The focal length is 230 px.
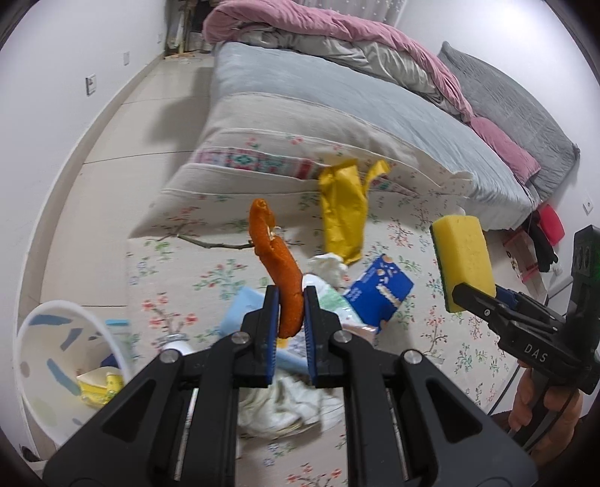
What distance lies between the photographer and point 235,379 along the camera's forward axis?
0.203ft

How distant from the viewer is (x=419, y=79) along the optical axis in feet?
2.82

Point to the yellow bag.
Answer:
(343, 217)

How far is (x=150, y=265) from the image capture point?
8.05 inches

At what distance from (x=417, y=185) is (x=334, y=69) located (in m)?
0.55

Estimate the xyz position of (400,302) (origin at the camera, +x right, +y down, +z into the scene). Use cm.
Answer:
(12.4, 7.4, 23.2)

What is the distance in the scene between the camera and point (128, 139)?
2.441ft

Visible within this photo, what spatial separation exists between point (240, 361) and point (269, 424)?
0.336 ft

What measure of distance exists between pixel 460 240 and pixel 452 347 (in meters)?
0.20

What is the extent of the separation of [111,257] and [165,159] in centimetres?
41.9

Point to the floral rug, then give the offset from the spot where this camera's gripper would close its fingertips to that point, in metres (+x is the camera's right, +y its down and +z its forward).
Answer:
(210,270), offset (-0.081, -0.001, 0.093)

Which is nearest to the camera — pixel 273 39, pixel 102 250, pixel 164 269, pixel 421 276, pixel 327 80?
pixel 164 269

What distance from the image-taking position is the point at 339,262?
0.766 ft

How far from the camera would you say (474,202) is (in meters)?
0.47

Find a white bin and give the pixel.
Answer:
[56, 359]

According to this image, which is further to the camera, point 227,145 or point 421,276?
point 421,276

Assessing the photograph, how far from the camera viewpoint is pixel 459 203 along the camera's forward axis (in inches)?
16.81

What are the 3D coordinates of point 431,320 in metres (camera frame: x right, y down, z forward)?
(0.192, 0.115, 0.258)

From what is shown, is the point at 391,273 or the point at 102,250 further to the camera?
the point at 102,250

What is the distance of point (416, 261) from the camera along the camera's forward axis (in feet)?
1.02
